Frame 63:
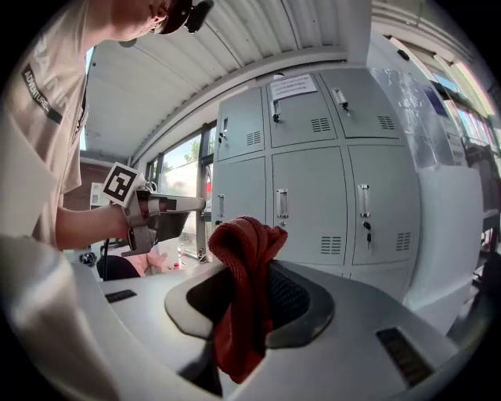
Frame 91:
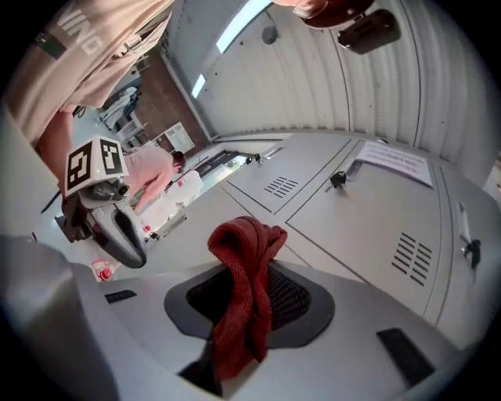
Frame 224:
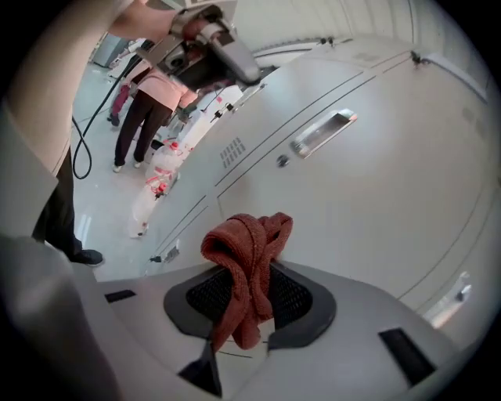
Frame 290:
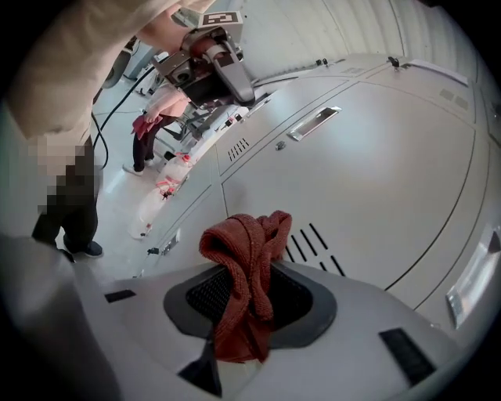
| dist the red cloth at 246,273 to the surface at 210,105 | 0.248 metres |
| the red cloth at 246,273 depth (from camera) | 0.083 metres |
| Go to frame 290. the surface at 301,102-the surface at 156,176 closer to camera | the surface at 301,102 |
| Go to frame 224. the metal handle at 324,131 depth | 0.144 metres |
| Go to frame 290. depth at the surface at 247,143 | 0.279 metres |
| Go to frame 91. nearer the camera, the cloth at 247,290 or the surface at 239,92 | the cloth at 247,290 |
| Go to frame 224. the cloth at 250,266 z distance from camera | 0.084 metres |
